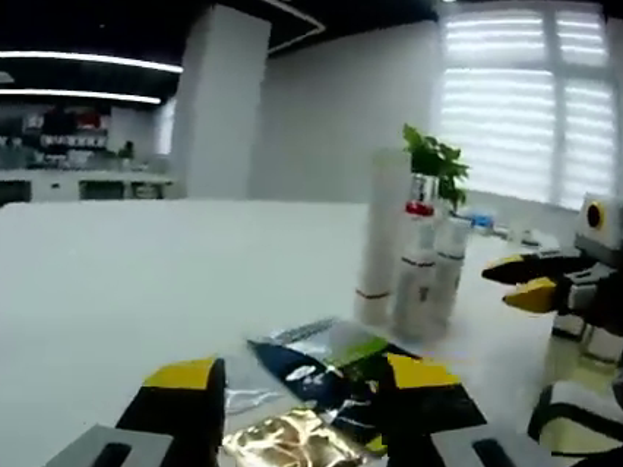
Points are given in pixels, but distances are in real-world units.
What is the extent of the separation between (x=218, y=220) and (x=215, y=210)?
0.18 meters

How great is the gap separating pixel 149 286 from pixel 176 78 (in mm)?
5786

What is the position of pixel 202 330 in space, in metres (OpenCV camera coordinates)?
(-0.102, 0.092, 0.271)

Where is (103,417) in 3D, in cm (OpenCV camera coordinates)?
(-12.7, 11.7, 13.5)

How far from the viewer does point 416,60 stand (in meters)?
2.48

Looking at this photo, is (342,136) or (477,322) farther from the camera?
(342,136)

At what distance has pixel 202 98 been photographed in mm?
2548

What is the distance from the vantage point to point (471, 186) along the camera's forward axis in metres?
2.29

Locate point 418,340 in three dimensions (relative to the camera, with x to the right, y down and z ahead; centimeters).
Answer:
(11.2, 11.1, 29.6)

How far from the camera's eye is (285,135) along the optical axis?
3.70 meters

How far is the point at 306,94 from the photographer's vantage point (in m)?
3.44

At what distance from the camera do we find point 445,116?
7.815 ft

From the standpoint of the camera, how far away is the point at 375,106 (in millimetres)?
2831

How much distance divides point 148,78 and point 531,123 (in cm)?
573.9

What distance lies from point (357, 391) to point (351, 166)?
2993mm

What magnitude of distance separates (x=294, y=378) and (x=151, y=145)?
5922mm

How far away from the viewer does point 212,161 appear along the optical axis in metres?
2.78

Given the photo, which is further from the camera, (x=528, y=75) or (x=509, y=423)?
(x=528, y=75)

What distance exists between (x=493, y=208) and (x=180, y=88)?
3206mm

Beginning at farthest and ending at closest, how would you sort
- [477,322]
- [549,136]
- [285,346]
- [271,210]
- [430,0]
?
[430,0] > [549,136] > [271,210] > [477,322] > [285,346]

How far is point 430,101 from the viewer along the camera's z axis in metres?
2.44

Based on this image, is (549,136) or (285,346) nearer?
(285,346)

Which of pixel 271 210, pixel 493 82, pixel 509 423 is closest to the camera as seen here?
pixel 509 423
